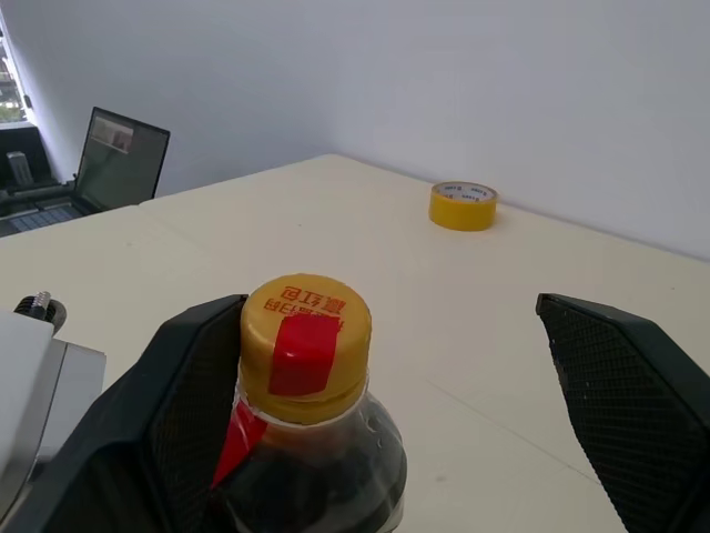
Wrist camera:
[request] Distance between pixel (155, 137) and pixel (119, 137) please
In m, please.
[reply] 0.097 m
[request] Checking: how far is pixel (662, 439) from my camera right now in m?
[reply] 0.064 m
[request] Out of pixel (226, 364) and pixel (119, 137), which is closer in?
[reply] pixel (226, 364)
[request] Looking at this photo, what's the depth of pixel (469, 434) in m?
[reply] 0.295 m
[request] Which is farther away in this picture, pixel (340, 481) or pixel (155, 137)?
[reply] pixel (155, 137)
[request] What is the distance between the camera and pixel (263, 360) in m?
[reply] 0.083 m
